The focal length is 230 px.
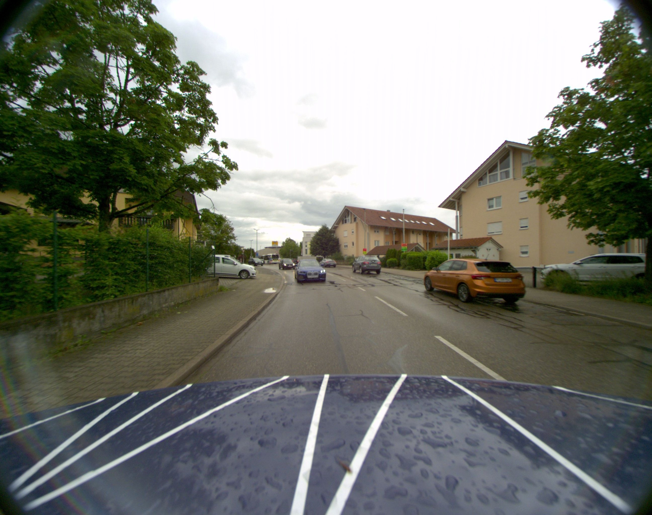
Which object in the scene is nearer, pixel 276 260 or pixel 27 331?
pixel 27 331

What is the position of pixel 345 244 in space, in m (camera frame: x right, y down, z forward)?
(4.19, -3.52, 52.87)

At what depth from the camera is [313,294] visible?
10380 millimetres

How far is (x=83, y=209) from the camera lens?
30.4ft

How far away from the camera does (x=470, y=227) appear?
27.4m

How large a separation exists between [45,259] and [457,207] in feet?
109

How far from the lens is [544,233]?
22.1 metres

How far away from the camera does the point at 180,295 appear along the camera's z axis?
23.0ft

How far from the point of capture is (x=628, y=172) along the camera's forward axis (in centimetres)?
569

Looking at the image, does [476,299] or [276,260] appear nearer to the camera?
[476,299]

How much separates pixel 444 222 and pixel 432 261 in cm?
5252

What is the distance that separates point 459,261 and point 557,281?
1209cm

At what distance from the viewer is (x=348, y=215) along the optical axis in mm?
52093

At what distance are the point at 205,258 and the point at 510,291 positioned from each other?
11196mm

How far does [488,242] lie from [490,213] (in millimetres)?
4996

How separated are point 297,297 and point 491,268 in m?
6.97

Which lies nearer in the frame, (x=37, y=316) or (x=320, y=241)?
(x=37, y=316)

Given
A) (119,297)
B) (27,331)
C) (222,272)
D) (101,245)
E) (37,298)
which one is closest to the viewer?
(27,331)

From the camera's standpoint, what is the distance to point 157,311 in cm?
590

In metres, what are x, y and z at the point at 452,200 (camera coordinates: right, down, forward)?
(15.45, -7.36, 28.29)

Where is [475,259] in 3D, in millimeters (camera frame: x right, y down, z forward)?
(13227, -37, 20500)

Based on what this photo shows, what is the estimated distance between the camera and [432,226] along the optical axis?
186ft

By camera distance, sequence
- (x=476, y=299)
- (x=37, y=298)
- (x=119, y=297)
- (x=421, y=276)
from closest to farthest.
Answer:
(x=37, y=298)
(x=119, y=297)
(x=476, y=299)
(x=421, y=276)
